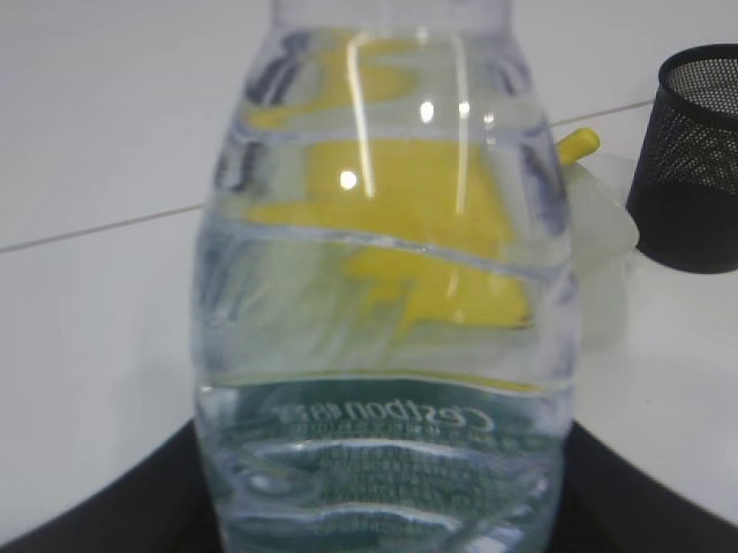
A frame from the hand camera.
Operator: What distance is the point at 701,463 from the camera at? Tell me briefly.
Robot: 10.2 inches, roughly.
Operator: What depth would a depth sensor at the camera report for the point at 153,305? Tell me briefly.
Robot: Depth: 14.7 inches.
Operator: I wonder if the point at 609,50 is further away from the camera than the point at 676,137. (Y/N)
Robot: Y
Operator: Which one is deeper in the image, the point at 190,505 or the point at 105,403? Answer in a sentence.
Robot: The point at 105,403 sits farther back.
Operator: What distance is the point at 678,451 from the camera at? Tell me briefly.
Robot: Approximately 10.5 inches.
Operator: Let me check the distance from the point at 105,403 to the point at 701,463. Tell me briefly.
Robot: Around 12.1 inches.
